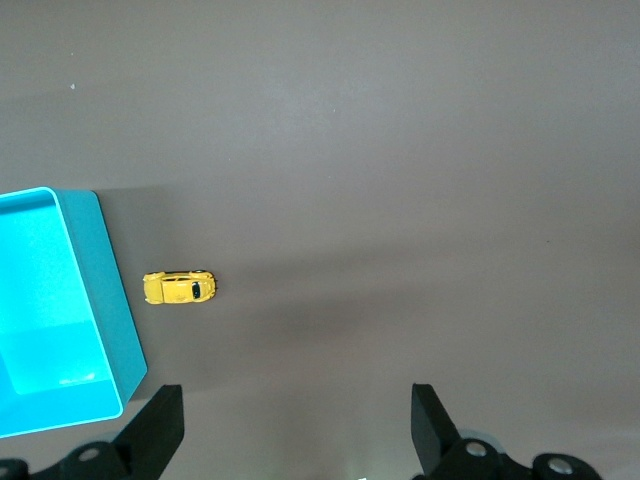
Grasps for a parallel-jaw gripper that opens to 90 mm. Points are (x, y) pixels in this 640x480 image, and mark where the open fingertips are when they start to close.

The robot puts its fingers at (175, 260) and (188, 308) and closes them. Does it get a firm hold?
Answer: Yes

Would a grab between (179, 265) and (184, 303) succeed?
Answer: Yes

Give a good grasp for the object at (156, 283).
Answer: [[180, 265], [185, 303]]

